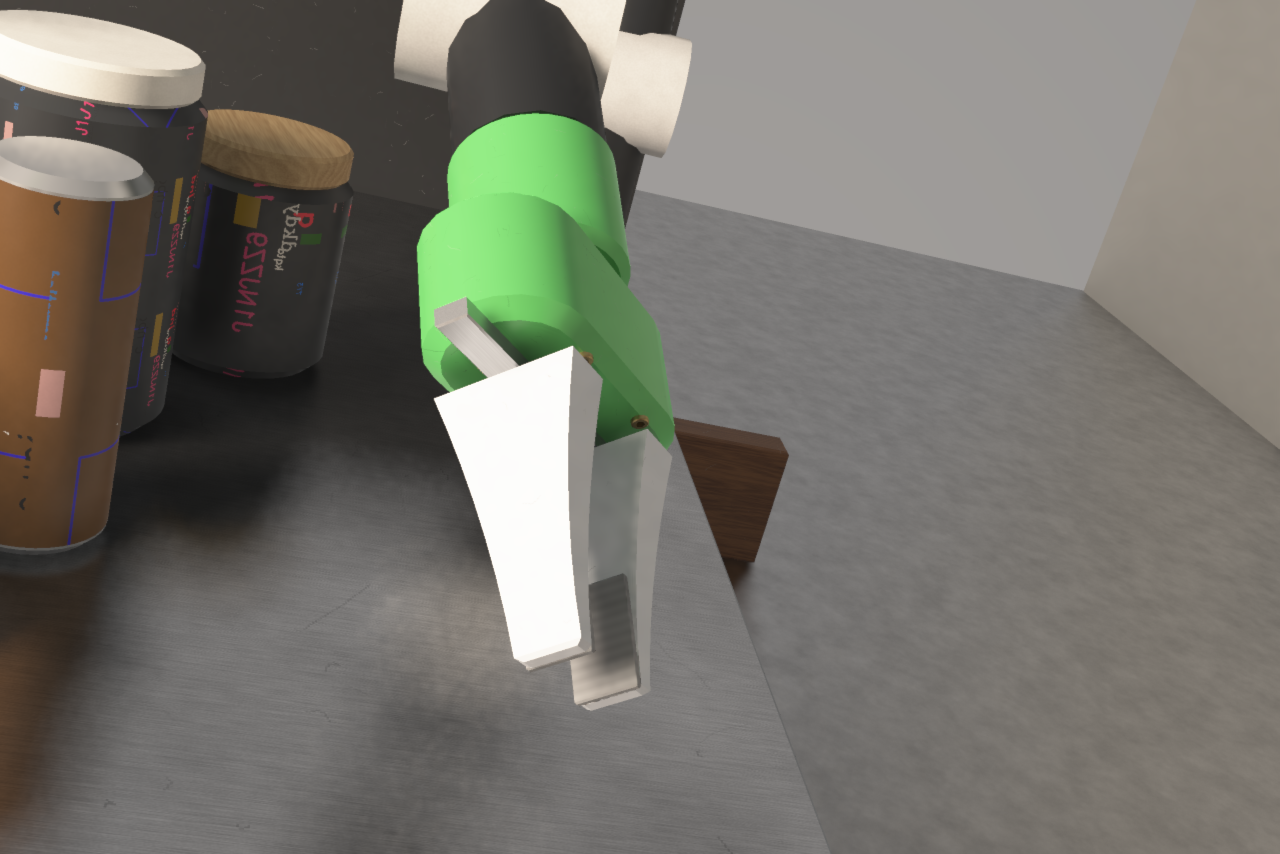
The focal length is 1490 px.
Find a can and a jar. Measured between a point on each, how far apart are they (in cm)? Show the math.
Can: pixel (65, 333), depth ~ 47.6 cm
Jar: pixel (263, 245), depth ~ 66.1 cm
Difference across the image ~ 5.3 cm
Depth difference = 66.1 - 47.6 = 18.5 cm
Total distance = sqrt(difference across the image**2 + depth difference**2) = sqrt(5.3**2 + 18.5**2) = 19.2 cm
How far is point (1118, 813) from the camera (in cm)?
219.1
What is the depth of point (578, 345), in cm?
37.3
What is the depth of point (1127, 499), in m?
3.483
